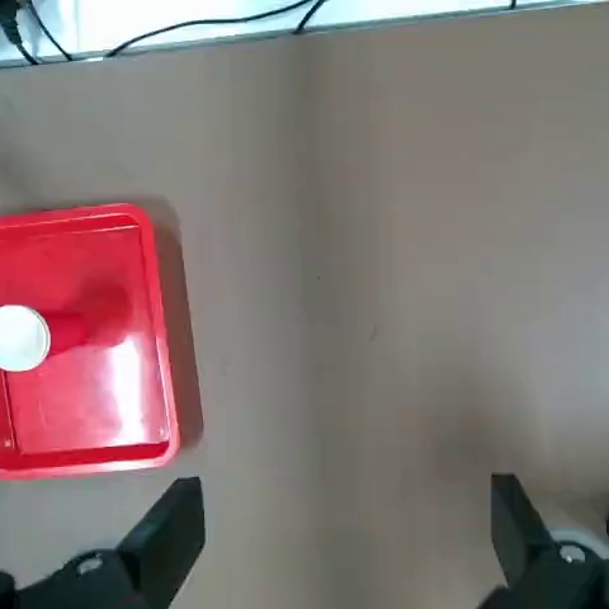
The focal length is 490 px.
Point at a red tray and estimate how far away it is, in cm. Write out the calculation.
Location: (93, 411)
Endpoints: (53, 212), (82, 473)
Size in the image = sqrt((82 - 53)^2 + (473 - 212)^2) = 263 px
Physical size ≈ 32.7 cm
Distance from the camera = focal length * physical size / size in the image = 490 * 32.7 / 263 = 60.9 cm
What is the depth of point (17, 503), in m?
0.653
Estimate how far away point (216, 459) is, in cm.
64.0
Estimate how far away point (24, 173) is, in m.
0.623
